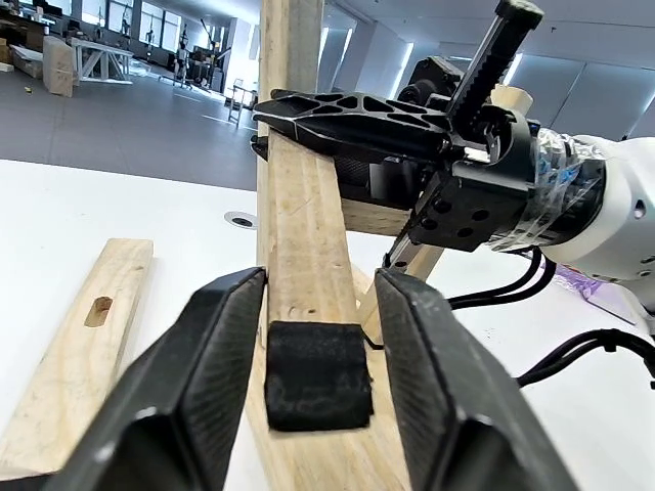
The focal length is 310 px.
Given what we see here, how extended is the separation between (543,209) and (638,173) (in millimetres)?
42

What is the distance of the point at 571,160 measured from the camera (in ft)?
0.46

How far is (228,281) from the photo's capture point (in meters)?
0.09

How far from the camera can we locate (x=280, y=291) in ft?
0.31

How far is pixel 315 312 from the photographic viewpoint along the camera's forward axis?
0.09 metres

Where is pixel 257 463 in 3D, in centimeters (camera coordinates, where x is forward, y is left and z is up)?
(17.6, 4.0, -11.4)

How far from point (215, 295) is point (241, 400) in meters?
0.03

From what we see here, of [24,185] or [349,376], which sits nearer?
[349,376]

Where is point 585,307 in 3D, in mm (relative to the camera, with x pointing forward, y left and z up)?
(664, -551, -98)

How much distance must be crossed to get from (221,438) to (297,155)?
105 millimetres

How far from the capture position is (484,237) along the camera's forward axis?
0.15 metres

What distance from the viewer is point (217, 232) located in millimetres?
406

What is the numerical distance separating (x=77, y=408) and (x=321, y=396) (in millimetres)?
149

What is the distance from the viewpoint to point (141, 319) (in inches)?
9.56

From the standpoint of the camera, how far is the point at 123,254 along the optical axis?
266mm

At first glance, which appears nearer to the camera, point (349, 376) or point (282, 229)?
point (349, 376)

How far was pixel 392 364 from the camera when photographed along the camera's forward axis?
0.268 feet

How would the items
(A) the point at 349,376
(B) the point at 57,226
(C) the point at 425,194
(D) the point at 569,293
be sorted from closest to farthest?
(A) the point at 349,376 → (C) the point at 425,194 → (B) the point at 57,226 → (D) the point at 569,293

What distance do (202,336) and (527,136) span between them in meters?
0.15

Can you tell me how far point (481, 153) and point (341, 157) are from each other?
0.06m

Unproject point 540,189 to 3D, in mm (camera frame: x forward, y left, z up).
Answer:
(139, -95, 32)

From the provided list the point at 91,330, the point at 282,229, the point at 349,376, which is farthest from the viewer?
the point at 91,330
